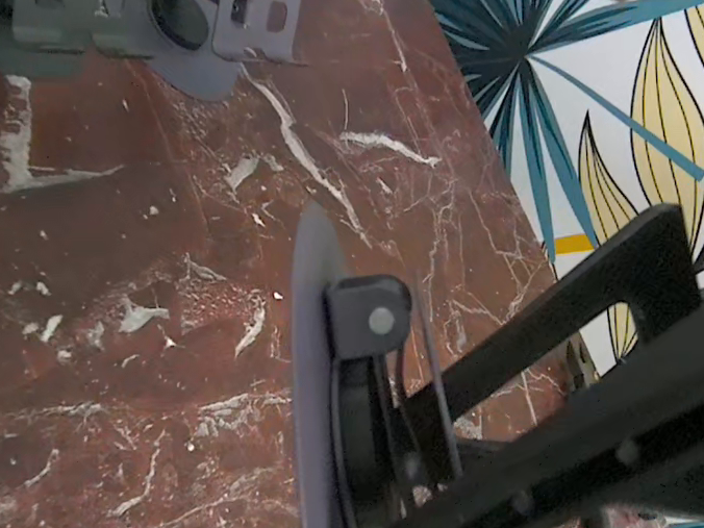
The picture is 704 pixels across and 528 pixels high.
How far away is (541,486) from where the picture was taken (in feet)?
0.303

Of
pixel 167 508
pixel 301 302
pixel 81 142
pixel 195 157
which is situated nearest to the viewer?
pixel 301 302

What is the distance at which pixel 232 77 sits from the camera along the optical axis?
0.402m

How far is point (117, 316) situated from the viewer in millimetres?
278

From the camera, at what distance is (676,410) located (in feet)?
0.268

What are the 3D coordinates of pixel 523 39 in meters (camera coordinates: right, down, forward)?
(0.165, -0.202, 0.697)

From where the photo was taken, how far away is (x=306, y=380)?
10.8 centimetres

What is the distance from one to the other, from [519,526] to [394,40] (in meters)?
0.542

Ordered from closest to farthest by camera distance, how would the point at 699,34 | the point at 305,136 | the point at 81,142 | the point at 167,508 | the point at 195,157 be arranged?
the point at 167,508 < the point at 81,142 < the point at 195,157 < the point at 305,136 < the point at 699,34

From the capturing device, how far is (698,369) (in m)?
0.080

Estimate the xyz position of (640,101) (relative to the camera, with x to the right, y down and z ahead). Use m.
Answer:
(0.258, -0.134, 0.644)

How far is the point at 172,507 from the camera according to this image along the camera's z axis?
26.1cm

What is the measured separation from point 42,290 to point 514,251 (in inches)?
17.00

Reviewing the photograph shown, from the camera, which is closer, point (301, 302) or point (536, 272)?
point (301, 302)

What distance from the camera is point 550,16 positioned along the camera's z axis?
680 mm

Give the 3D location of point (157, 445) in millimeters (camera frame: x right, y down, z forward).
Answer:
(-76, 66, 267)

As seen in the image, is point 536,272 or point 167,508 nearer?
point 167,508

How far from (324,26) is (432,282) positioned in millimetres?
188

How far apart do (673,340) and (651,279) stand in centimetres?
6.3

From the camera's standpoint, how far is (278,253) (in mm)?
372

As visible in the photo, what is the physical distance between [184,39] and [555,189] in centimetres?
43.4

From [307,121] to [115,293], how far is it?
199 millimetres

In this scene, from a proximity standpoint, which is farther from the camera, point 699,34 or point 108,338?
point 699,34
